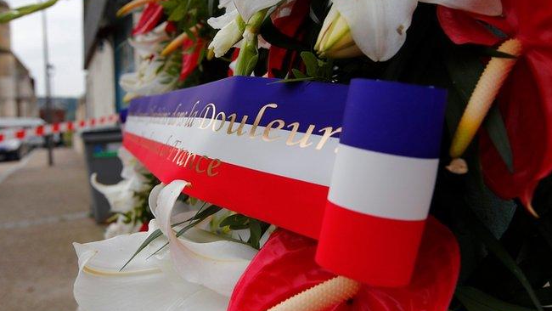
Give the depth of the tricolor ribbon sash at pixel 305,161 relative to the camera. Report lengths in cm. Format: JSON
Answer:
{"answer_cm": 56.3}
